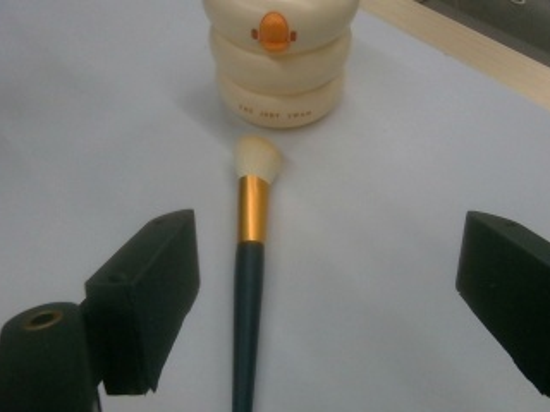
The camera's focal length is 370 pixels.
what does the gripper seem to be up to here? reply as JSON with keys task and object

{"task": "pick up", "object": "makeup brush"}

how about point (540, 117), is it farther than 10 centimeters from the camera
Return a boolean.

true

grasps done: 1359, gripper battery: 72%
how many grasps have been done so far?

1359 grasps have been done so far.

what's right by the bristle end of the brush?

A cream-coloured ringed container with an orange beak-like bump is next to the bristles.

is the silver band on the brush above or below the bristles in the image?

Below, but the band is gold, not silver.

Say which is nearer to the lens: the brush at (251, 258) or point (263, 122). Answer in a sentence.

That would be the brush at (251, 258).

